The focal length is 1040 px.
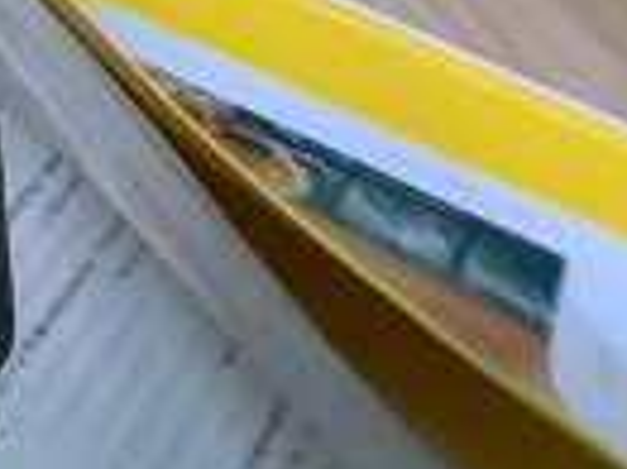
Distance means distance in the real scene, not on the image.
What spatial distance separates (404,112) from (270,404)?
0.081 meters

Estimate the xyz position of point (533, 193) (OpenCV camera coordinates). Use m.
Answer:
(0.050, -0.010, 0.242)

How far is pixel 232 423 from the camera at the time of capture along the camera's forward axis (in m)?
0.201

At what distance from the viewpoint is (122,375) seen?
7.94 inches

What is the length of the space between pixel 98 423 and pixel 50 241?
0.131 ft

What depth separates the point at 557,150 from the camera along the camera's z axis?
249mm

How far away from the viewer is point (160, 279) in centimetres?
21.3

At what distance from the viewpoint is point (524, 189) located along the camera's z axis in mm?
242

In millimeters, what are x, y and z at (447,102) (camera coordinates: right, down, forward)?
(32, -32, 252)

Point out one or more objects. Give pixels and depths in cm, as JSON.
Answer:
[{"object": "white text page", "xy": [174, 466], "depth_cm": 19.5}, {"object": "raised cover", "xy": [385, 69], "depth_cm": 25.4}]

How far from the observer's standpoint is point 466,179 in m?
0.241

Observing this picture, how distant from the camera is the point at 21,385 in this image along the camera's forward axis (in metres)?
0.197

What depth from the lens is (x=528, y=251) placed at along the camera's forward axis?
233 mm
